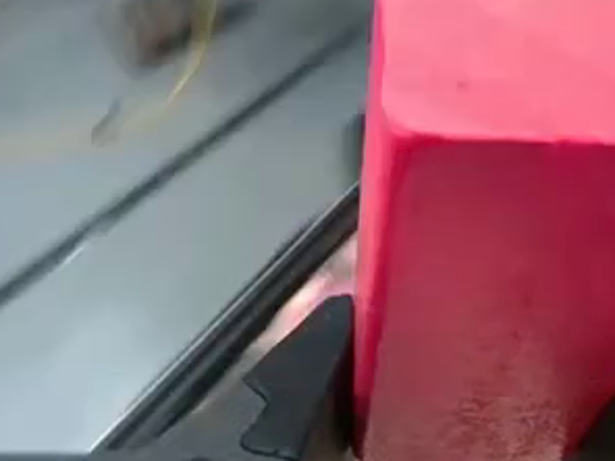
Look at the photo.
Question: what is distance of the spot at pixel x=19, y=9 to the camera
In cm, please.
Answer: Its depth is about 336.8 centimetres.

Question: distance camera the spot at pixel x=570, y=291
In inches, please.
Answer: Around 2.4 inches.

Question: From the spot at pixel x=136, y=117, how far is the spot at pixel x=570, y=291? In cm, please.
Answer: About 270.5 centimetres, straight-line.

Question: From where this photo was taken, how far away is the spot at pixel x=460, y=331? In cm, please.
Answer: I'd estimate 6.8 centimetres.

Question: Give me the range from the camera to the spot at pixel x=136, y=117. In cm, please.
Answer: 264.6 centimetres or so.

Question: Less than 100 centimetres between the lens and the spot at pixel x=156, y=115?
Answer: no

